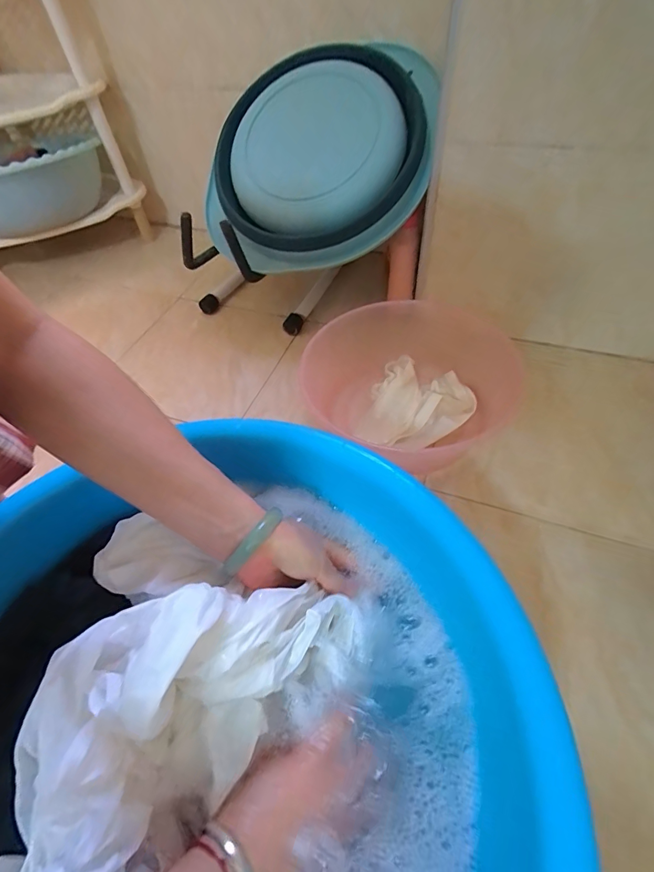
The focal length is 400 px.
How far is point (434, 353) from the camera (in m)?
0.553
